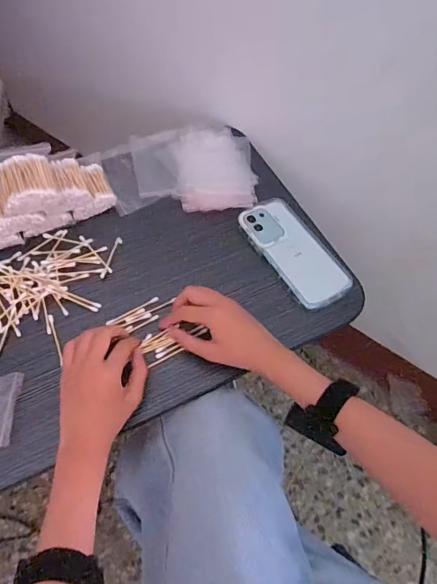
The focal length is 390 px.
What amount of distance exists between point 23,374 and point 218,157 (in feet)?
1.324

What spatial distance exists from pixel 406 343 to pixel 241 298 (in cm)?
42.8

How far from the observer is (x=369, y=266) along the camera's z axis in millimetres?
744

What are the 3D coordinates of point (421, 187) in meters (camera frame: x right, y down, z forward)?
(0.292, -0.152, 0.579)

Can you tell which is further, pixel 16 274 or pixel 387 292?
pixel 387 292

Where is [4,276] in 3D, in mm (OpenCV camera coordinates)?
(-269, -20, 481)

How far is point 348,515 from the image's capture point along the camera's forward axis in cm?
83.7

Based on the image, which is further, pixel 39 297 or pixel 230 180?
pixel 230 180

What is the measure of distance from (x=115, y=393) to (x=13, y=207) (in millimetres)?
253

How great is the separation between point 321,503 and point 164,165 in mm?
730

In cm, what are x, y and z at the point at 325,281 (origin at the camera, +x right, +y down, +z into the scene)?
(13.6, -1.5, 51.3)

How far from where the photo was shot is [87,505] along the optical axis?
35.9 cm

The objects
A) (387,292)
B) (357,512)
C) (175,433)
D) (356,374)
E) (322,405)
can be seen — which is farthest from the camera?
(356,374)

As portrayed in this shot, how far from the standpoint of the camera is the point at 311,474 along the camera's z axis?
2.832 feet

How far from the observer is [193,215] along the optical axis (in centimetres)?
55.0

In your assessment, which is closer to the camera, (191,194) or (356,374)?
(191,194)

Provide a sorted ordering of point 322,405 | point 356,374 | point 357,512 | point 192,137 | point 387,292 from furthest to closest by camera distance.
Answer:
point 356,374
point 357,512
point 387,292
point 192,137
point 322,405

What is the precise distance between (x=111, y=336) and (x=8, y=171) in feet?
0.799

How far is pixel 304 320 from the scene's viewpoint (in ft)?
1.621

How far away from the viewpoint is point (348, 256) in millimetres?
766

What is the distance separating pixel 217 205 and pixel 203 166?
80 mm

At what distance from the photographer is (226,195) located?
558 millimetres

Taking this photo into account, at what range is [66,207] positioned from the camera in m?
0.509
